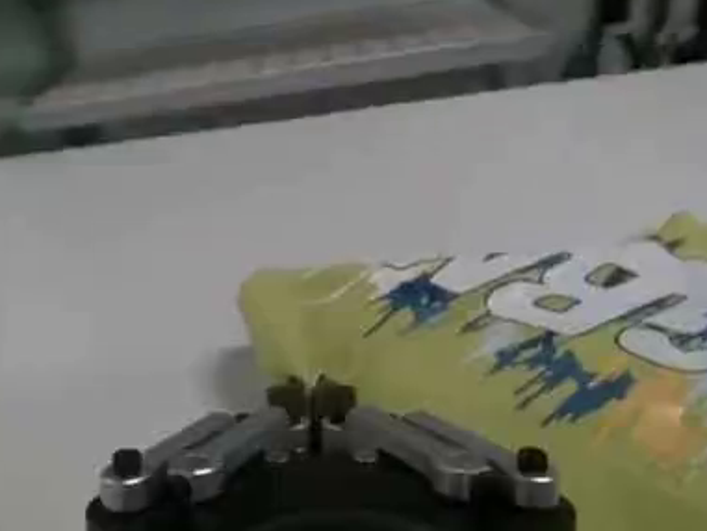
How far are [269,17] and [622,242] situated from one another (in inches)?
43.45

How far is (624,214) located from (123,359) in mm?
289

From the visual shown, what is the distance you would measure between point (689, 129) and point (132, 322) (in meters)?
0.409

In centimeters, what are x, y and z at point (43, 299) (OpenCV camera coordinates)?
(-18.5, 2.1, 34.6)

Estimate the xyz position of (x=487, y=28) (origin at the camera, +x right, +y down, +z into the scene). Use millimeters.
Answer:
(224, -404, 1067)

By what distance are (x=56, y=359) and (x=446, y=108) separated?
0.402m

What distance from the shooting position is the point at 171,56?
3.755 feet

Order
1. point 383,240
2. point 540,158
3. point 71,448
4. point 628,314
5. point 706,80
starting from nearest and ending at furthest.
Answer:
point 71,448 → point 628,314 → point 383,240 → point 540,158 → point 706,80

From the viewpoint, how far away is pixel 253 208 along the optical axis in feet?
1.398

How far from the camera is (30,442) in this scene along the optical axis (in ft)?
0.818

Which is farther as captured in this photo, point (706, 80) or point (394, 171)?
point (706, 80)

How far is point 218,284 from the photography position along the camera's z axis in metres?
0.344

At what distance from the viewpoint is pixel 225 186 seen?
1.518ft

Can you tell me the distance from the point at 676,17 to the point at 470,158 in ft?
2.729

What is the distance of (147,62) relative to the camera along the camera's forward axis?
112.6 centimetres

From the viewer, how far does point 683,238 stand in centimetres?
33.9

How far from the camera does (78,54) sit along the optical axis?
123.9 cm

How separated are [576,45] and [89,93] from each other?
0.783m

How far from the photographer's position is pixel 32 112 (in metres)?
0.949

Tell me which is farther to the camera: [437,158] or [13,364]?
[437,158]

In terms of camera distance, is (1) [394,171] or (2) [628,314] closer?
(2) [628,314]

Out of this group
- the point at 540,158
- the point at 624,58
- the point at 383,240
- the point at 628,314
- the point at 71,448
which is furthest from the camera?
the point at 624,58

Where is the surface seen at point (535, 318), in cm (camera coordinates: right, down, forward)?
(8.1, 2.4, 29.2)
